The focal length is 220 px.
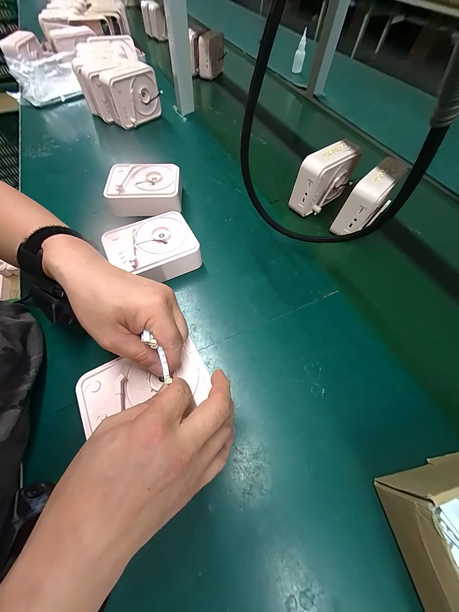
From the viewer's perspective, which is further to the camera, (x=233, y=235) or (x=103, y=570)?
(x=233, y=235)

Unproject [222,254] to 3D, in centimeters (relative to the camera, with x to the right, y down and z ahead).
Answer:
(-1.2, -8.7, 36.2)

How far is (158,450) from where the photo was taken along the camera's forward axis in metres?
0.14

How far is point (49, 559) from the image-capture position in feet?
0.38

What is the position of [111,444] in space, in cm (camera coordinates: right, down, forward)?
(-7.4, 8.7, 13.6)

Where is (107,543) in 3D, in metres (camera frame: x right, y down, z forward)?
(-0.069, 0.134, 0.122)

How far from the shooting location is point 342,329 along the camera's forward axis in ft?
0.99

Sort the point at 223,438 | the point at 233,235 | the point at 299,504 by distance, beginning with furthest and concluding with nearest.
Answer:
the point at 233,235
the point at 299,504
the point at 223,438

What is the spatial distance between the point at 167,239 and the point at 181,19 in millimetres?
500

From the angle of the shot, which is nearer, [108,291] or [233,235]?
[108,291]

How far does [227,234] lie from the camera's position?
386 millimetres

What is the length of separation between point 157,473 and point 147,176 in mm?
434

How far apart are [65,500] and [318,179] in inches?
18.34

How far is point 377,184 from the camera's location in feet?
1.08

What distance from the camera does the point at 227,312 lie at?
312 millimetres

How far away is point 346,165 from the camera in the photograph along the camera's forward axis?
378mm

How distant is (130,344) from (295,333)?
20.9cm

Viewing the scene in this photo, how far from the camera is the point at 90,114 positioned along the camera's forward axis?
0.66 m

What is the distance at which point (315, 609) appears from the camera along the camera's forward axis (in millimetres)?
184

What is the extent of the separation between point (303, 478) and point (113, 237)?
1.268 ft

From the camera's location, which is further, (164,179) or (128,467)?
(164,179)

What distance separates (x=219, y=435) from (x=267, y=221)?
11.41 inches

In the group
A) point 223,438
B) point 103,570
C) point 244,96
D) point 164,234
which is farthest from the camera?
point 244,96
